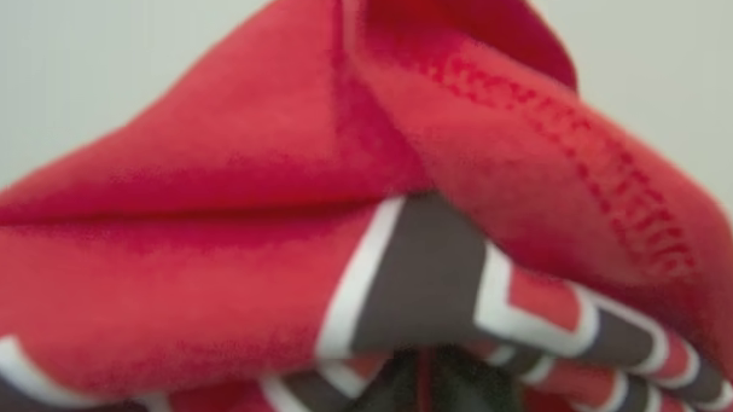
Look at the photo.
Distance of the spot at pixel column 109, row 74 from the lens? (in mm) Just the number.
587
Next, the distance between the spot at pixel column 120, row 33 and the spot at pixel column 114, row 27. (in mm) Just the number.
7
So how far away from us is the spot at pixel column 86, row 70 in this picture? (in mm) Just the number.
583
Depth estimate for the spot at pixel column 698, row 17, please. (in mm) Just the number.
595
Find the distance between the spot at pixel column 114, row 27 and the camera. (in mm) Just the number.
582
